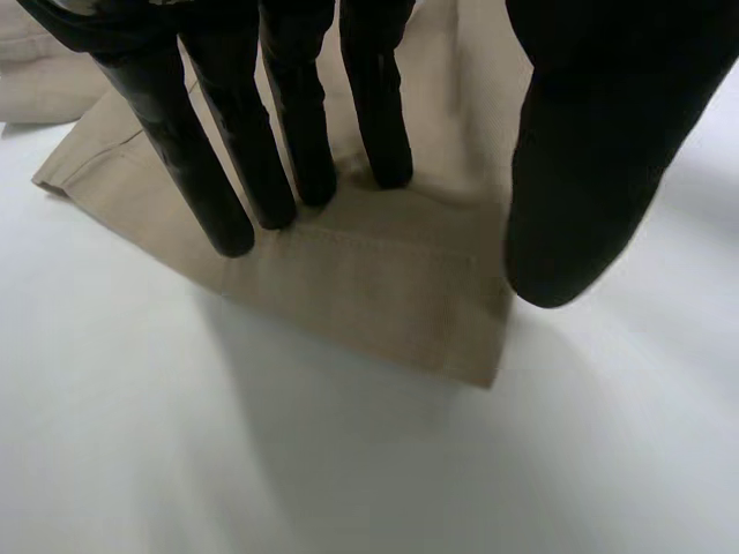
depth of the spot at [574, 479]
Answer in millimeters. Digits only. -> 248
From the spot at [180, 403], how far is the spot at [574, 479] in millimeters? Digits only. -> 243
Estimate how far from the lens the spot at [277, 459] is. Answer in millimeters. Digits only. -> 270
